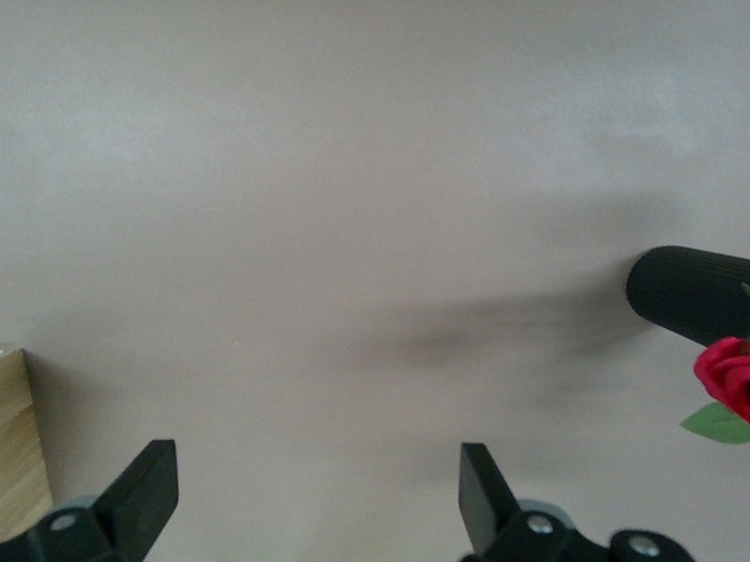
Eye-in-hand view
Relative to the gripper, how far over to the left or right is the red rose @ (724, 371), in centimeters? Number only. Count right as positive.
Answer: 19
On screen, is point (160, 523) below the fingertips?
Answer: yes
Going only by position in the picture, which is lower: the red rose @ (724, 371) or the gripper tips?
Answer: the gripper tips
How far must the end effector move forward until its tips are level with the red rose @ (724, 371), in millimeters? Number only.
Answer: 72
